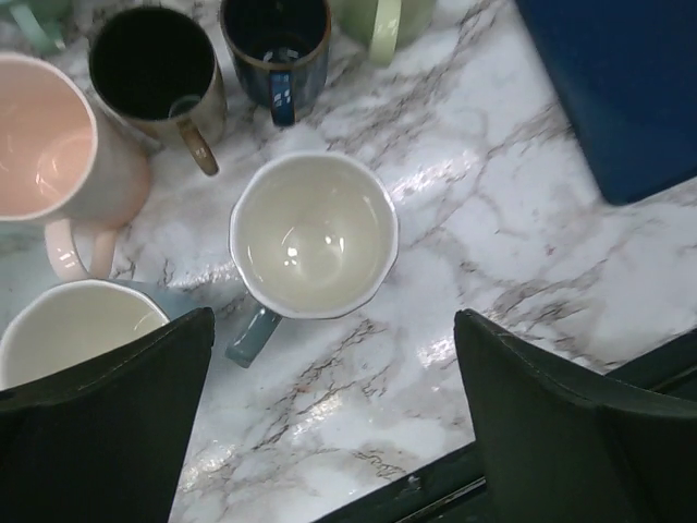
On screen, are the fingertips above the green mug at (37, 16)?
no

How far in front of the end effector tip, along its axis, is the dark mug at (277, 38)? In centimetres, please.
23.4

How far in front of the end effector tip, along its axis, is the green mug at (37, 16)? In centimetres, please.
20.9

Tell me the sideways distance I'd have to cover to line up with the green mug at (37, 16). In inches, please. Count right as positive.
-7.5

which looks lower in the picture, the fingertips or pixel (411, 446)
pixel (411, 446)

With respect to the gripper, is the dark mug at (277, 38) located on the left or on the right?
left

